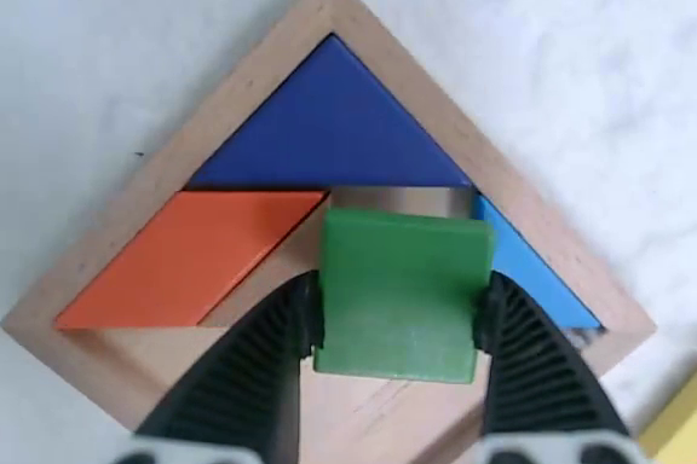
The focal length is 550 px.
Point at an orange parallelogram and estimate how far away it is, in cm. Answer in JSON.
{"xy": [193, 253], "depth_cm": 14.2}
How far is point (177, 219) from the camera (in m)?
0.140
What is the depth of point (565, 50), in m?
0.148
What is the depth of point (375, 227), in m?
0.122
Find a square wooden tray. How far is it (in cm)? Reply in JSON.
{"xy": [260, 53], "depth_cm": 13.4}
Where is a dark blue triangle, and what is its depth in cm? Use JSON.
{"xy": [329, 120], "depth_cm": 13.7}
